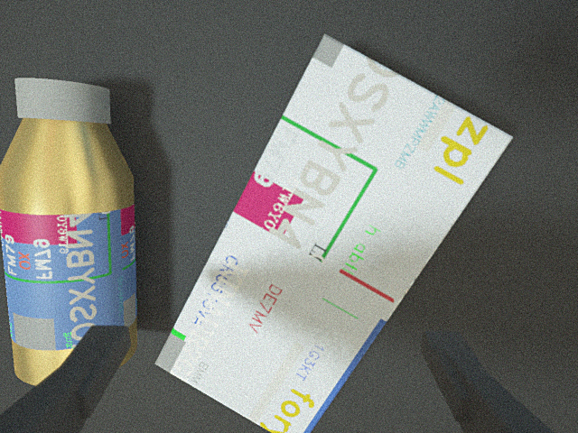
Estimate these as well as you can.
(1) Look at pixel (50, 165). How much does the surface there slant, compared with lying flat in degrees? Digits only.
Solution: 33
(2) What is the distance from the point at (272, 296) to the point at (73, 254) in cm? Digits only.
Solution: 7
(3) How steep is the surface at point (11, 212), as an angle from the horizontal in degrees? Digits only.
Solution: 13
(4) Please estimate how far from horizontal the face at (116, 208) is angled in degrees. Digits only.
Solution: 78
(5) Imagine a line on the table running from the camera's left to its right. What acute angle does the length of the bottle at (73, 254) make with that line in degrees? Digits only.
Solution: 87
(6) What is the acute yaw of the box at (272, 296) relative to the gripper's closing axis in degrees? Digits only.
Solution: 63
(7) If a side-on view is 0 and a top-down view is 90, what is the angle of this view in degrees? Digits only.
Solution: 76
